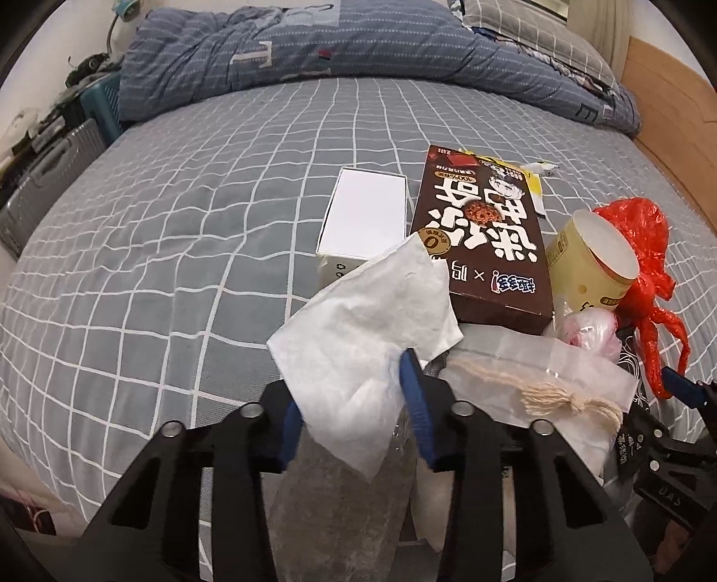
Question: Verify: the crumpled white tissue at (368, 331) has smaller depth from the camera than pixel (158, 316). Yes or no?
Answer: Yes.

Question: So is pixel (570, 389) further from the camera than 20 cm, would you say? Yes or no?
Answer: No.

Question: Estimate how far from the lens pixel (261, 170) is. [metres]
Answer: ~0.276 m.

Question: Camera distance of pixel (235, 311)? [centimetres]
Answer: ~16.5 cm.

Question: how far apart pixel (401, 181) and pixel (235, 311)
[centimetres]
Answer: ~12.9 cm.

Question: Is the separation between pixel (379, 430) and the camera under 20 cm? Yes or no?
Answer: Yes.

